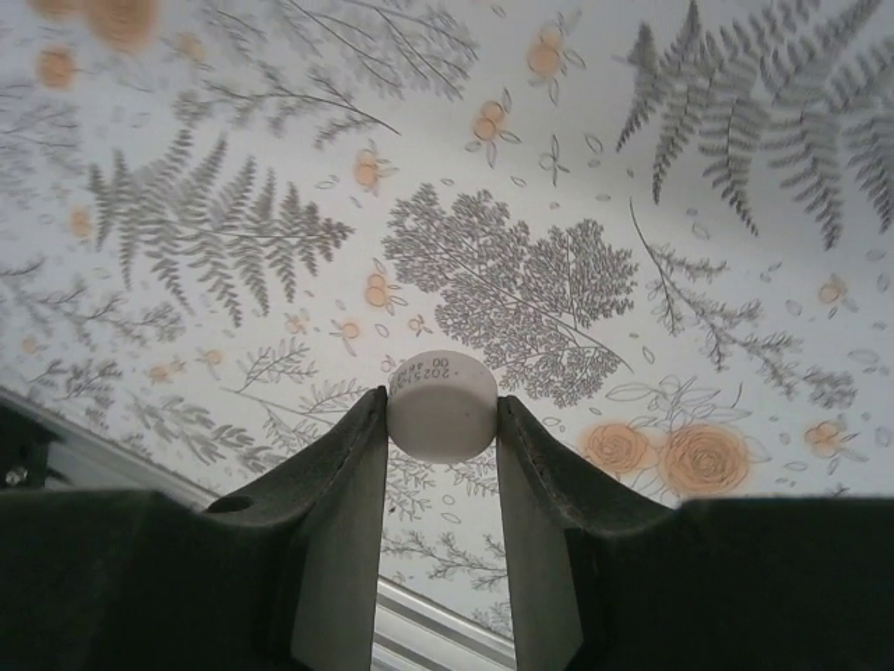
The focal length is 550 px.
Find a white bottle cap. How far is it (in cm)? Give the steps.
Position in the image: (442, 392)
Edges: (440, 463), (444, 351)
Size in pixels = √((444 - 440)² + (463 - 351)²) = 112 px
Real size ≈ 2.9 cm
Depth = focal length · real size / size in pixels = 550 · 2.9 / 112 = 14.2 cm
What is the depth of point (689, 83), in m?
0.223
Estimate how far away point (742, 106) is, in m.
0.220
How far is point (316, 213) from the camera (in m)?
0.277
